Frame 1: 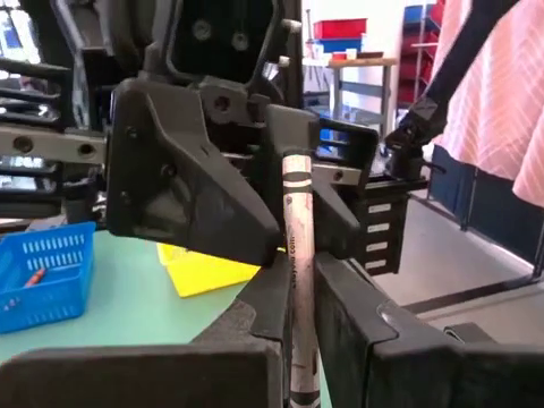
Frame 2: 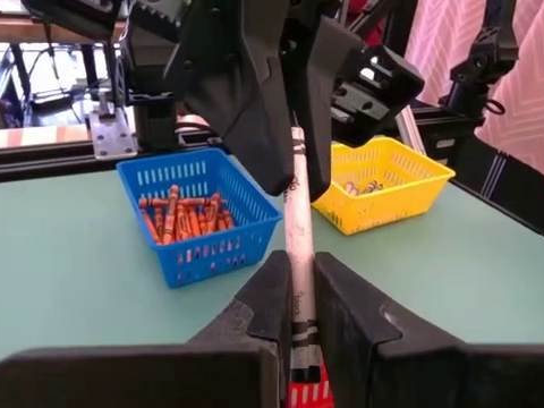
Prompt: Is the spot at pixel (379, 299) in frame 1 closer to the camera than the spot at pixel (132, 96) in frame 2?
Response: Yes

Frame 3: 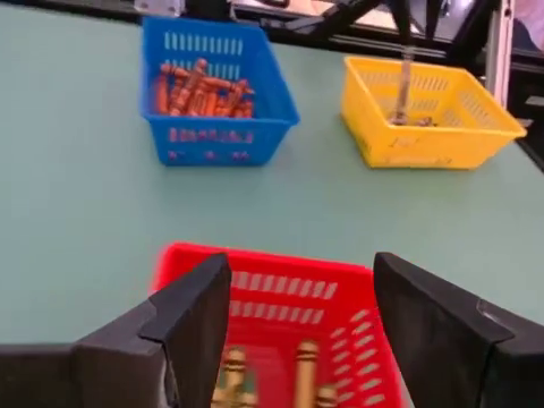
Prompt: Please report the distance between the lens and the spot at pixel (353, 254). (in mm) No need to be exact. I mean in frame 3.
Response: 290

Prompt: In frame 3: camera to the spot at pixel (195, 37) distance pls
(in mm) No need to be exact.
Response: 360

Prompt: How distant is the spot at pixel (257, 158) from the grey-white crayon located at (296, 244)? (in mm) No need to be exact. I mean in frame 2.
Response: 54

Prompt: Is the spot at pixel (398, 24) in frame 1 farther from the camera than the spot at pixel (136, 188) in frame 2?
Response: Yes

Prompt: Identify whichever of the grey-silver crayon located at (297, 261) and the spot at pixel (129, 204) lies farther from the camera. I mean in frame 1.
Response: spot at pixel (129, 204)

